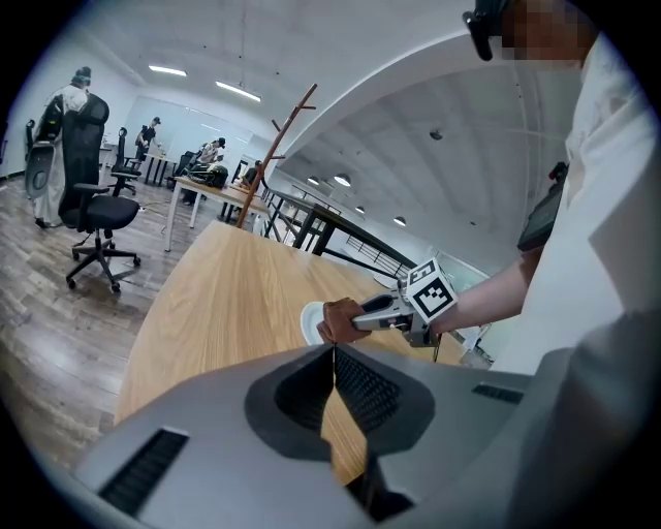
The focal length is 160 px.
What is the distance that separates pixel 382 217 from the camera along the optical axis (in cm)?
575.2

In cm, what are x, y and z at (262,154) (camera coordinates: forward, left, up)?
(410.2, 217.0, 350.5)

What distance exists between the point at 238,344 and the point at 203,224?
3.06 meters

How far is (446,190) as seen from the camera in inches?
133.55

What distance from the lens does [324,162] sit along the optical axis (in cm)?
520.7

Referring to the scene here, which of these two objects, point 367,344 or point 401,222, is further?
point 401,222

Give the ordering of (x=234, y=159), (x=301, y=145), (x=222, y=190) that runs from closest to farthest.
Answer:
1. (x=222, y=190)
2. (x=301, y=145)
3. (x=234, y=159)

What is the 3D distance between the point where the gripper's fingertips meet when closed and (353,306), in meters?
0.20

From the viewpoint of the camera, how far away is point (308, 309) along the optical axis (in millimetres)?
344

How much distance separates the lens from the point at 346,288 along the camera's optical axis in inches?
24.74

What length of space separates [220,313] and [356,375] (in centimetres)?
24.6

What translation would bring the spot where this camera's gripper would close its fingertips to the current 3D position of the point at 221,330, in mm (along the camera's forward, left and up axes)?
(86, 173, -45)

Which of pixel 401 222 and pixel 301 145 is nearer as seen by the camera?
pixel 301 145

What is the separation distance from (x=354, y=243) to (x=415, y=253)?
2.48 meters

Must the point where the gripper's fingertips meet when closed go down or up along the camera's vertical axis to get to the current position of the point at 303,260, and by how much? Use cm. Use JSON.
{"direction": "up", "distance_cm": 7.0}

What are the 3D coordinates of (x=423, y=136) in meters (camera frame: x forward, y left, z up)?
(2.309, -1.847, 2.555)

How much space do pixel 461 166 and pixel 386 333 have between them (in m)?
3.98

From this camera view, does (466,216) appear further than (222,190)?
Yes

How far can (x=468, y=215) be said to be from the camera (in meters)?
3.68

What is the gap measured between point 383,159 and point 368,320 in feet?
15.52

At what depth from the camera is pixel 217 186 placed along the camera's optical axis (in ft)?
4.43

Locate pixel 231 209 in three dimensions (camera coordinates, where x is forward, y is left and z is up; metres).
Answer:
(2.876, 2.108, 1.179)

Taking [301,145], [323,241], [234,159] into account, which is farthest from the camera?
[234,159]

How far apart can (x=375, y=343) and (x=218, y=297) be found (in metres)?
0.37

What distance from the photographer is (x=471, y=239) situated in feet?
13.50

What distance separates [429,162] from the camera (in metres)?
2.90

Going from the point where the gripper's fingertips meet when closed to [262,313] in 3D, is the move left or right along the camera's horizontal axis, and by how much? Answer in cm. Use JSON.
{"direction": "left", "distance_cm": 13.9}
